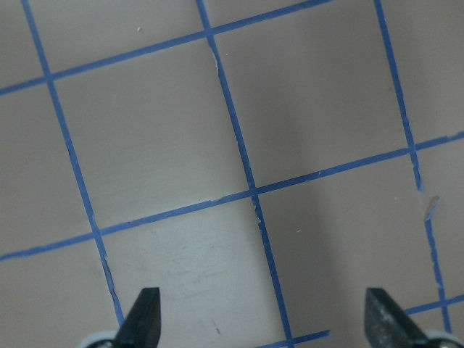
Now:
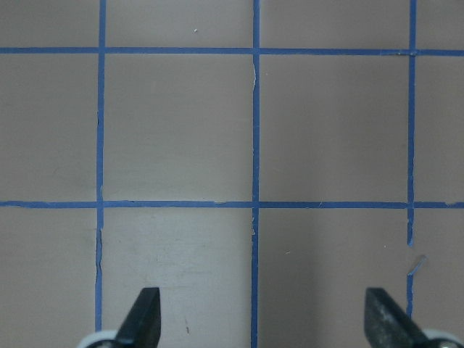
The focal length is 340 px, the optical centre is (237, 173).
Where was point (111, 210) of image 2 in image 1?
[110, 237]
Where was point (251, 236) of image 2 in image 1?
[257, 225]
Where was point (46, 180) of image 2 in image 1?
[36, 225]
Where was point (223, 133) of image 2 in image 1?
[199, 128]
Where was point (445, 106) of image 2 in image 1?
[424, 36]
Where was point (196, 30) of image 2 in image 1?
[140, 28]
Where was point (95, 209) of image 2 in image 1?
[93, 240]
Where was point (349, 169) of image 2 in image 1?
[339, 129]
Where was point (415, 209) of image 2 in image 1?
[417, 152]
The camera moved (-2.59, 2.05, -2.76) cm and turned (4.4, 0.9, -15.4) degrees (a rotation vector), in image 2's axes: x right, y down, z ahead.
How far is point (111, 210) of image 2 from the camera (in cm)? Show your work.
Match in image 1: (110, 237)
Lens distortion: small
Corrected for the turn = (110, 237) rotated by (-4.4, -0.9, 15.4) degrees = (86, 227)
Shift in x = 86 − 111 = -25 px
Pixels from centre = 86 − 237 = -151 px
Depth = (focal length × move right − pixels from centre × move ahead) ÷ shift = (340 × (-2.59) − (-151) × (-2.76)) ÷ (-25) = (-880.6 − 416.76) ÷ (-25) = -1297.36 ÷ (-25) = 51.9 cm
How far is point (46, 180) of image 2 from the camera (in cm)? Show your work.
Match in image 1: (36, 225)
Lens distortion: small
Corrected for the turn = (36, 225) rotated by (-4.4, -0.9, 15.4) degrees = (17, 195)
Shift in x = 17 − 46 = -29 px
Pixels from centre = 17 − 237 = -220 px
Depth = (focal length × move right − pixels from centre × move ahead) ÷ shift = (340 × (-2.59) − (-220) × (-2.76)) ÷ (-29) = (-880.6 − 607.2) ÷ (-29) = -1487.8 ÷ (-29) = 51.3 cm
